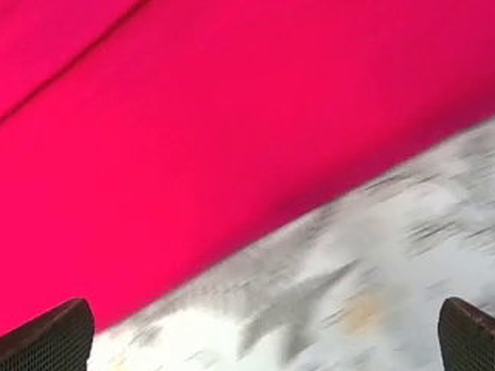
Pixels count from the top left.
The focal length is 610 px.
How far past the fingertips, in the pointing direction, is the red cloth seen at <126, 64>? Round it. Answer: around 0.14m
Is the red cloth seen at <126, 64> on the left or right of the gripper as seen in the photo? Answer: left
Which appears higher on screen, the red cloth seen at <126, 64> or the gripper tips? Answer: the red cloth seen at <126, 64>
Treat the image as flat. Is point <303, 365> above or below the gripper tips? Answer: below
